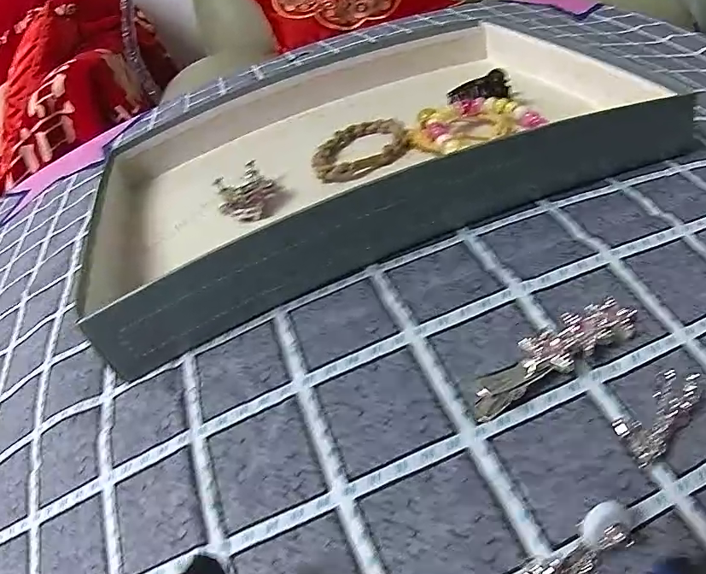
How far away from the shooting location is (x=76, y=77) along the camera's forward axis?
81.9cm

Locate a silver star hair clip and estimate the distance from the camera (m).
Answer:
(553, 356), 0.148 m

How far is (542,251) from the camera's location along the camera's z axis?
0.191 metres

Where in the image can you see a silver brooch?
[246, 199]

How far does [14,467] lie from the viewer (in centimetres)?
18.2

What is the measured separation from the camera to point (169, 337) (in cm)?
19.3

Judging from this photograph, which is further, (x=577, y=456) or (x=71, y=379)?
(x=71, y=379)

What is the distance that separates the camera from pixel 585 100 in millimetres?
295

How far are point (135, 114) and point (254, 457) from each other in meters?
0.921

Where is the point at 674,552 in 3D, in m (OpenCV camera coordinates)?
(0.077, 0.061, 0.097)

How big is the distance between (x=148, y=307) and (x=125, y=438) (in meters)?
0.048

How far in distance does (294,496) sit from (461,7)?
0.627m

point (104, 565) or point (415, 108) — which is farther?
point (415, 108)

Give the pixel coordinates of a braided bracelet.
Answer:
[362,148]

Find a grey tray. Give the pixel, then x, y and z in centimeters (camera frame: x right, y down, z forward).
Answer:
(400, 211), at (1.7, -2.9, 19.9)

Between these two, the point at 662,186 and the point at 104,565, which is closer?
the point at 104,565

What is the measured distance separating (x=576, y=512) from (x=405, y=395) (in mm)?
62

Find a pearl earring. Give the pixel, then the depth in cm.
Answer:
[570,570], 10.2 cm

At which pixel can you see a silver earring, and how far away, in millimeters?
(660, 417), 126 millimeters

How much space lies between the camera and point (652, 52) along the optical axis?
14.88 inches

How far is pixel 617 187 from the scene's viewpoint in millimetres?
216

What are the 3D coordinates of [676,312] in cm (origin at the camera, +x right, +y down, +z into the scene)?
(10.8, 0.4, 15.4)

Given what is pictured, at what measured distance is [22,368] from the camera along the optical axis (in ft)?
0.769
